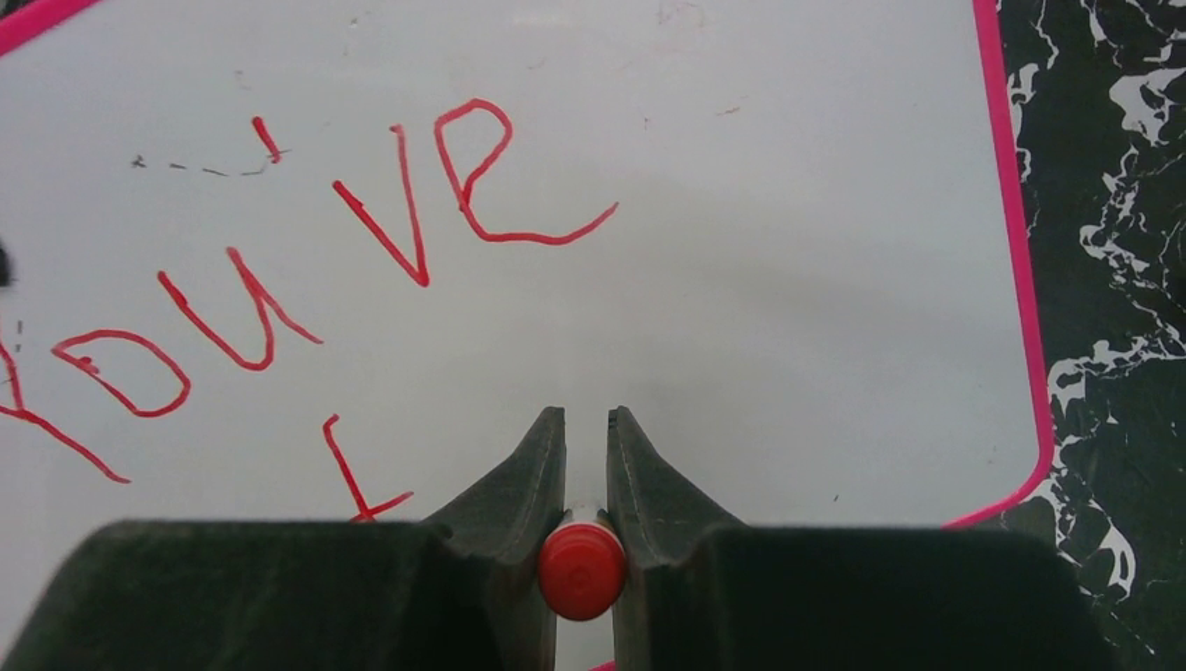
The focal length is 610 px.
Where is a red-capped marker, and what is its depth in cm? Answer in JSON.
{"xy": [582, 555], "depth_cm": 8.3}
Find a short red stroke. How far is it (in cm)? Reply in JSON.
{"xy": [112, 334], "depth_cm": 18.6}
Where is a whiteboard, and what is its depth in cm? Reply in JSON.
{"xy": [713, 259], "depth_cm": 19.5}
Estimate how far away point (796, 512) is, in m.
0.244
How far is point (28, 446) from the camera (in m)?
0.198
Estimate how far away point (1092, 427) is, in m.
0.267
